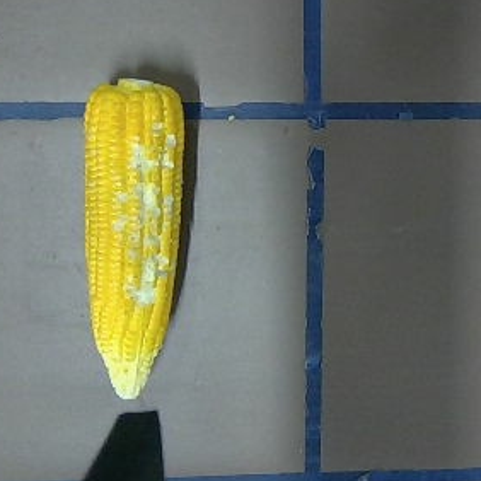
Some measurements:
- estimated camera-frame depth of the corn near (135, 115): 0.402 m
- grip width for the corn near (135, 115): 0.048 m
